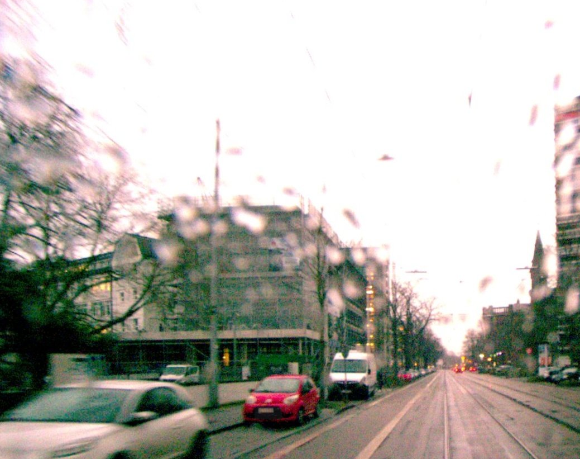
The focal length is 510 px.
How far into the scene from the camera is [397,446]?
32.1ft

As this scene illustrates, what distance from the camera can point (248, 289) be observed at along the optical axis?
216 feet

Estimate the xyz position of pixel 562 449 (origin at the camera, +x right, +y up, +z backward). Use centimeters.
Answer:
(518, -406, -837)

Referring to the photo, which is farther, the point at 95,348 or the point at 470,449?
the point at 95,348

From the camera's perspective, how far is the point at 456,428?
12.1 m

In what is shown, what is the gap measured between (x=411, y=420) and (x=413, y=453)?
5.94m

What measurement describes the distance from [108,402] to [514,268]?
111 ft

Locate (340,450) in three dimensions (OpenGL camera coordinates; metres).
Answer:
(0.93, -4.43, -10.00)

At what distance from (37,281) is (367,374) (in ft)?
44.5

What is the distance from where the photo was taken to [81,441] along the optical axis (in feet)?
21.6

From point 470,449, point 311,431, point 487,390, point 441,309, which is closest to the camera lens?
point 470,449

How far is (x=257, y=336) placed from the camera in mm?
58310

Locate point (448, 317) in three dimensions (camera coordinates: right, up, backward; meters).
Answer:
(18.97, -9.82, -59.66)

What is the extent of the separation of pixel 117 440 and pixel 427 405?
49.4 ft

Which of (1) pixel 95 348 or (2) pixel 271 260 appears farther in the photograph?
(2) pixel 271 260

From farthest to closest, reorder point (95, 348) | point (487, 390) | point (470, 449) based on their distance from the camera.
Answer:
point (487, 390), point (95, 348), point (470, 449)

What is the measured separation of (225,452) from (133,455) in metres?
4.07

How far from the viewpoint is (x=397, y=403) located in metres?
21.5

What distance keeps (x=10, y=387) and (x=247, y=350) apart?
48.3 metres

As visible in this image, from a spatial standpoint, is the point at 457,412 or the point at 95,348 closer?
the point at 457,412

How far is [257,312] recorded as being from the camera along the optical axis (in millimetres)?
64374

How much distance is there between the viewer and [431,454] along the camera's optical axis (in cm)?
867

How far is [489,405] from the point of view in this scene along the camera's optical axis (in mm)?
18386
